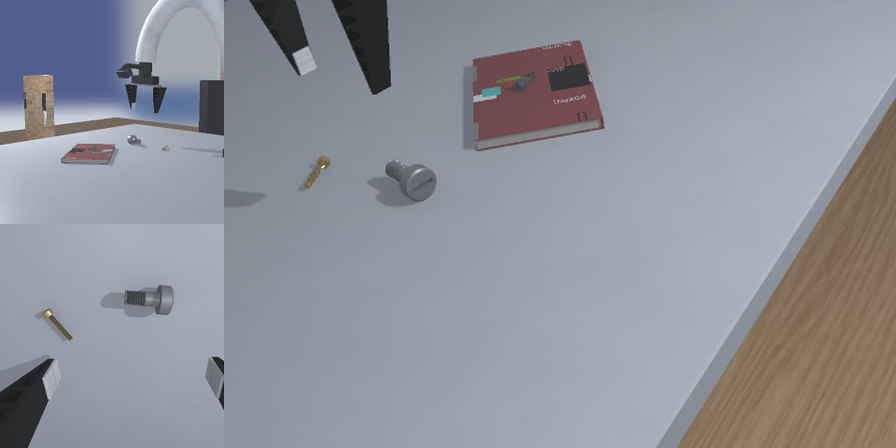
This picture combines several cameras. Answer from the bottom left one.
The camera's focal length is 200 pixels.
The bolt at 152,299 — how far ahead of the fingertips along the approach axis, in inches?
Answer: 3.5in.
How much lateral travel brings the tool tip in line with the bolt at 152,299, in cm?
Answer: 2.1cm right.
